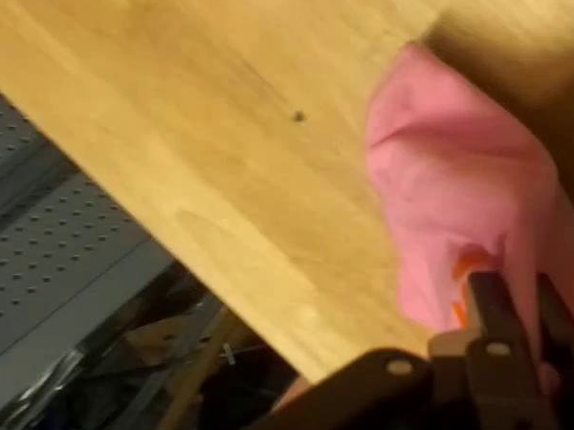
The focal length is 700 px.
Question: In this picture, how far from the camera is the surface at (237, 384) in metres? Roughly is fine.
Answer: It's 1.66 m away.

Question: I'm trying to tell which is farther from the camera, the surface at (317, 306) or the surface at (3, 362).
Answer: Farther: the surface at (3, 362)

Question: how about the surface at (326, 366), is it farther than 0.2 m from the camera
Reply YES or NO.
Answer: YES

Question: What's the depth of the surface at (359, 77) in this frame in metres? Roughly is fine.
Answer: It's 0.28 m away.

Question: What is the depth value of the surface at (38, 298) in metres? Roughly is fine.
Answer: Around 0.95 m.

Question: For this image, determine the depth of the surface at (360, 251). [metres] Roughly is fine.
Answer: It's roughly 0.34 m from the lens.

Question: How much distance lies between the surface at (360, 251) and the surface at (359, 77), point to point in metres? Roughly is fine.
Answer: Best guess: 0.09 m.

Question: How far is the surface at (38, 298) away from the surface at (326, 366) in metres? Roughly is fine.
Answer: I get 0.65 m.

